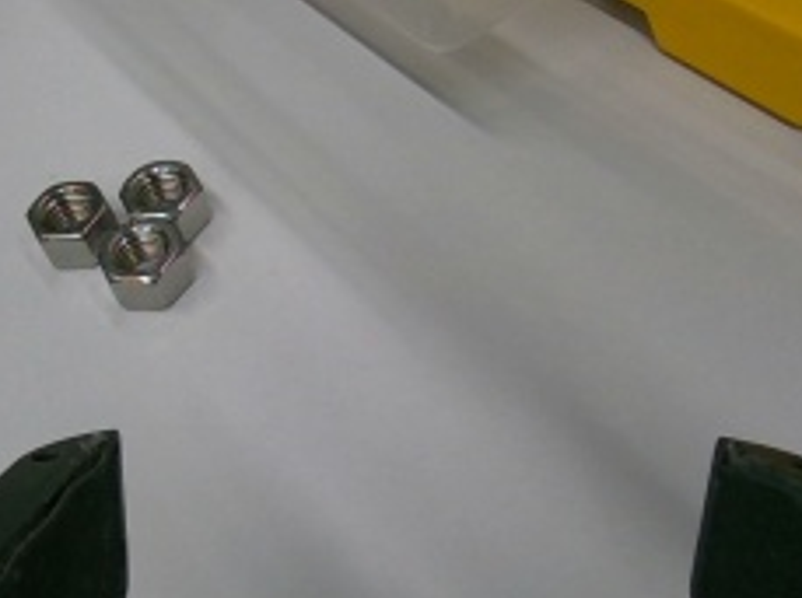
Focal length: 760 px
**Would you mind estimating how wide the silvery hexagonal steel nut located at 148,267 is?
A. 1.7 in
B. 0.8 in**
B. 0.8 in

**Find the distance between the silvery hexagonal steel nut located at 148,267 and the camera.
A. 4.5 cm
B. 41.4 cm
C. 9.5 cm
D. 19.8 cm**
D. 19.8 cm

